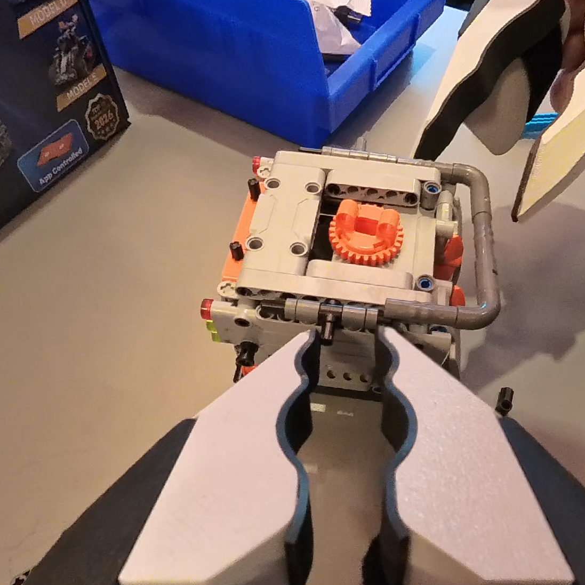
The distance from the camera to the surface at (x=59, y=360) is 0.265 meters.
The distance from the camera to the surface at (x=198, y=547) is 0.063 meters.
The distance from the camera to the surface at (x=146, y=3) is 0.361 meters.
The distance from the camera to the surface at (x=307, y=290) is 0.153 meters.
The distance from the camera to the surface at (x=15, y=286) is 0.300 meters.
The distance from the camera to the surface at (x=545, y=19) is 0.194 meters.
